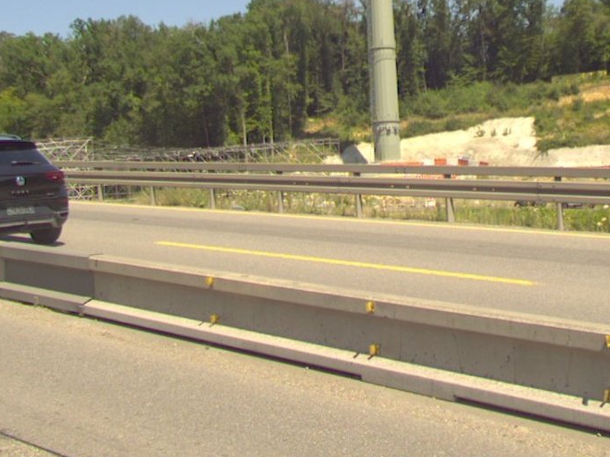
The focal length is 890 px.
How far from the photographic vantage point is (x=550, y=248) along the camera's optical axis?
1096cm

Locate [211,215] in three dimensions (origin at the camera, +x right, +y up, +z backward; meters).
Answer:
(-1.72, 0.27, -16.70)

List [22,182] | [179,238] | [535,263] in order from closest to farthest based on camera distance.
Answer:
1. [535,263]
2. [22,182]
3. [179,238]

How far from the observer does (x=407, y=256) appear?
1053cm

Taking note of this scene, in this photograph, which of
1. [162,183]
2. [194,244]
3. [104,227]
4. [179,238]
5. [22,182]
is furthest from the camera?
[162,183]

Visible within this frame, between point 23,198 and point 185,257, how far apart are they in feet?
6.58

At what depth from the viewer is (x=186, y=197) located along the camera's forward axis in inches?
800

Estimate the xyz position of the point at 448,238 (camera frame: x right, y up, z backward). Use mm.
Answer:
(1987, -125, -12159)

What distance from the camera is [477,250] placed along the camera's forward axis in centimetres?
1101

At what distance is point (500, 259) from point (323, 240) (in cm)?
290

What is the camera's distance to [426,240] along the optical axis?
12.0 metres

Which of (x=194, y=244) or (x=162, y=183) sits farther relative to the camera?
(x=162, y=183)

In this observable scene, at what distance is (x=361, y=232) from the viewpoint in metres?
13.2

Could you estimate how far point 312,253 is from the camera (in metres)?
11.1

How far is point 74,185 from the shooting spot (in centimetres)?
1081

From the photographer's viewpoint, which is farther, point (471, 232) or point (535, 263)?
point (471, 232)

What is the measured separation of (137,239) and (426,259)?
189 inches

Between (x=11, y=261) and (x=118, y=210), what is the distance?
2.88 metres

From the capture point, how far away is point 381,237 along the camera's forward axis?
12.5m

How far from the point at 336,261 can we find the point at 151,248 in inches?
116

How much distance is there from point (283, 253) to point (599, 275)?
13.3 ft

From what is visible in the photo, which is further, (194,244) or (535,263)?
(194,244)

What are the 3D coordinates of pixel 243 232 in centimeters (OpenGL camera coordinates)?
(-90, -5, -1346)
